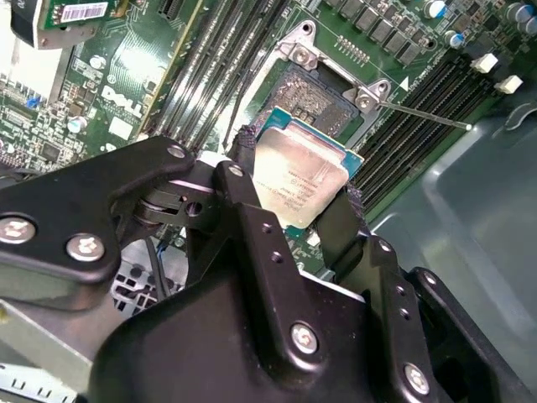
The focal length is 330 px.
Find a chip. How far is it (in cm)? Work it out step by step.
Pixel: (294, 191)
Opposite edges: (255, 149), (333, 198)
Size in pixels = √((333 - 255)² + (198 - 149)²) = 92 px
Real size ≈ 4.2 cm
Depth = focal length × real size / size in pixels = 330 × 4.2 / 92 = 15.1 cm
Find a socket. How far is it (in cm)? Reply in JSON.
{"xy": [312, 91], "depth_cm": 19.7}
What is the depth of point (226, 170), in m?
0.11
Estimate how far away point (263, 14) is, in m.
0.18
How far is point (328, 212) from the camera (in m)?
0.15
